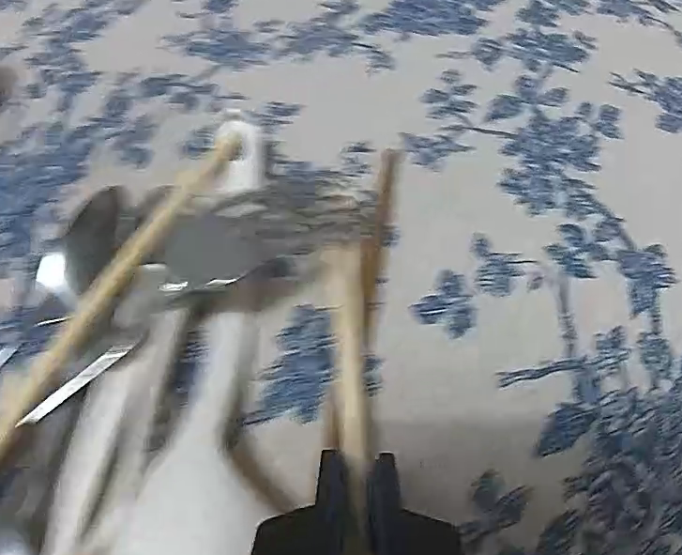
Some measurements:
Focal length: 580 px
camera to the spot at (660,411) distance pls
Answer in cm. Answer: about 14 centimeters
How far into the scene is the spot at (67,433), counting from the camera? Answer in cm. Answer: about 14 centimeters
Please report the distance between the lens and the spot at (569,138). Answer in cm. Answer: about 19 centimeters
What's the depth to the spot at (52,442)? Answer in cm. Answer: about 14 centimeters
